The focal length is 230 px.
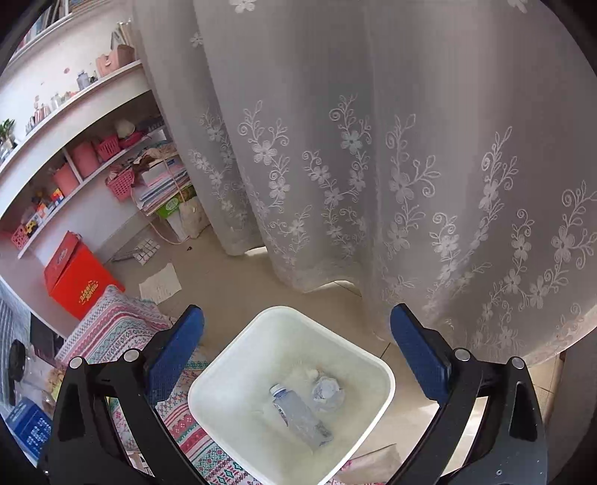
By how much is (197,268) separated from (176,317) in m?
0.203

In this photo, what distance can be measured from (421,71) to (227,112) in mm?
284

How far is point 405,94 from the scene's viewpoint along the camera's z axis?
0.514ft

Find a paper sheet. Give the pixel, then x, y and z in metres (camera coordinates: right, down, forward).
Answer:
[160,283], at (-0.543, 0.159, 0.777)

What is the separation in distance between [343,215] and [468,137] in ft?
1.019

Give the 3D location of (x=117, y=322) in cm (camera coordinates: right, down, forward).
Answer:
(-38.3, 16.7, 35.2)

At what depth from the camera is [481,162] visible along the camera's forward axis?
0.162m

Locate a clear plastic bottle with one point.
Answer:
[298,414]

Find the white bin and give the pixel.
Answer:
(358, 354)

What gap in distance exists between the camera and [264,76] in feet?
0.851

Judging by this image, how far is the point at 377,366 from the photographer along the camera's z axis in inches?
9.87

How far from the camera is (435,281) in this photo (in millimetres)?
278

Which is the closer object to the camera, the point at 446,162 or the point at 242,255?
the point at 446,162

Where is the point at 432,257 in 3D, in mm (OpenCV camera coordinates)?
(164, 17, 249)

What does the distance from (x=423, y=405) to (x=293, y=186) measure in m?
0.570

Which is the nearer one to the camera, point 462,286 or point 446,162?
point 446,162

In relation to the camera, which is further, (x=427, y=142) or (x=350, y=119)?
(x=350, y=119)

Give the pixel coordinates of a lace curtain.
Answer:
(373, 149)

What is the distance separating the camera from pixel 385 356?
0.490 meters

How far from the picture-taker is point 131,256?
923mm

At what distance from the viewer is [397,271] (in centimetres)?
30.7
